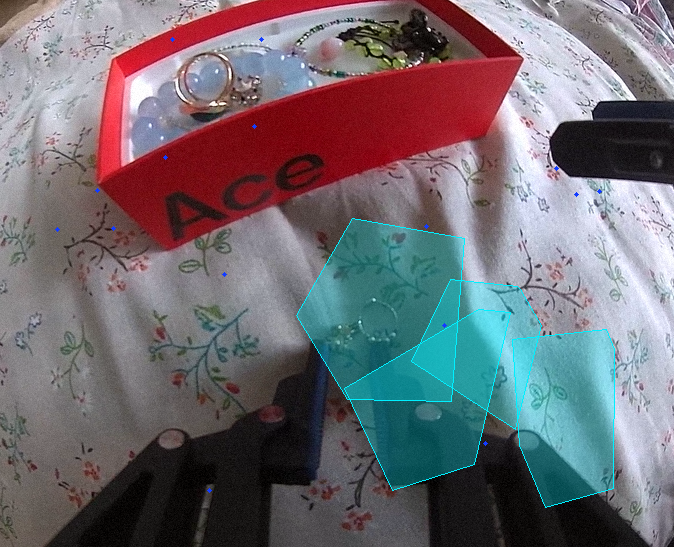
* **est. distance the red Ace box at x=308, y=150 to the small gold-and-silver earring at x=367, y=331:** 0.07 metres.
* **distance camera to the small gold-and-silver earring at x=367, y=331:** 0.12 metres.
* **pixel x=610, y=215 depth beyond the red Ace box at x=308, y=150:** 0.04 metres.
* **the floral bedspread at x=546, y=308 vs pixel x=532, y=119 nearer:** The floral bedspread at x=546, y=308.
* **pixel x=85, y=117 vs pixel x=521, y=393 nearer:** Pixel x=521, y=393.
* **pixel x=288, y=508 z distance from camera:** 0.09 metres.
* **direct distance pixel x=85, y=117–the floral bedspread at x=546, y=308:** 0.30 metres.
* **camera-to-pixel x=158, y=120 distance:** 0.11 metres.
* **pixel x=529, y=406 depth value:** 0.10 metres.
